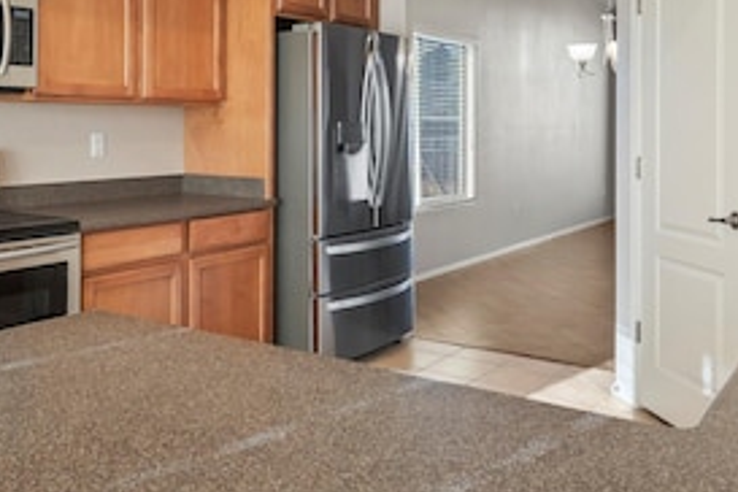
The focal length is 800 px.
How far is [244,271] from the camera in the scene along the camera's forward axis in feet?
13.1

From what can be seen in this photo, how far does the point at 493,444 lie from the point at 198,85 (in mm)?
3262

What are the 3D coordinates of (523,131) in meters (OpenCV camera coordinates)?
(1.60, -1.22, 8.25)

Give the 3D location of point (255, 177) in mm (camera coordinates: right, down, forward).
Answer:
(-586, -370, 4101)

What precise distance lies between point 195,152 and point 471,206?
11.5ft

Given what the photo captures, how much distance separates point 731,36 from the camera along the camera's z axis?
9.72 ft

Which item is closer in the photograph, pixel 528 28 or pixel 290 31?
pixel 290 31

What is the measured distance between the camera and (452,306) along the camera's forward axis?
229 inches

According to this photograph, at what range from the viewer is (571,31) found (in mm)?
9288

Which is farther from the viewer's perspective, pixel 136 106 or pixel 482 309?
pixel 482 309

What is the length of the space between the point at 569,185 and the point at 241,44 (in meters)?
6.39

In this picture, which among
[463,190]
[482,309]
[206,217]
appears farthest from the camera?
[463,190]

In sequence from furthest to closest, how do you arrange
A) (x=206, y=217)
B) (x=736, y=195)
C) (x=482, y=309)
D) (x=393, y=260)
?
1. (x=482, y=309)
2. (x=393, y=260)
3. (x=206, y=217)
4. (x=736, y=195)

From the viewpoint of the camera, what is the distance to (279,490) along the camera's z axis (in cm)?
85

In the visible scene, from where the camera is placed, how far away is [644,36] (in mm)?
3462

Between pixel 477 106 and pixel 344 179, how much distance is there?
3.43 metres

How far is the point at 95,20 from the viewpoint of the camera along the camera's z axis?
340cm

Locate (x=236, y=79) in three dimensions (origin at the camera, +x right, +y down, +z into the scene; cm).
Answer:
(-69, -87, 405)

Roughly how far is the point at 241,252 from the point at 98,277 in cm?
85

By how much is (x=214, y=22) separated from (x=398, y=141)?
1208 mm

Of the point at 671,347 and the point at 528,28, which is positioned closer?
the point at 671,347

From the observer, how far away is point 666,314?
3.54 meters

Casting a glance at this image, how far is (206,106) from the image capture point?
4.19 metres
